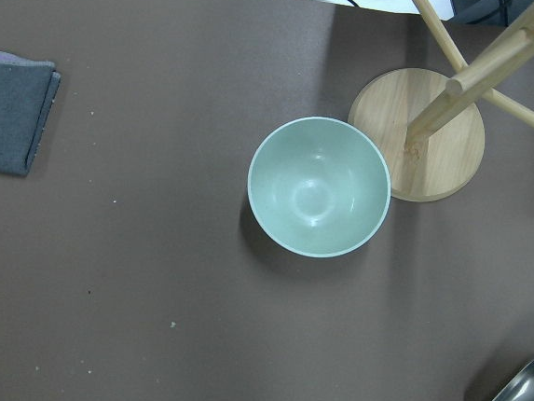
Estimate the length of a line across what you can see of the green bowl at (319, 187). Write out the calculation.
Real size ≈ 13.4 cm
Opposite edges: (247, 187), (390, 187)
Size in the image = 390 − 247 = 143 px
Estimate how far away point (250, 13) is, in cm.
50.5
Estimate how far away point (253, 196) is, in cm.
40.3
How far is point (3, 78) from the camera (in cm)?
46.3
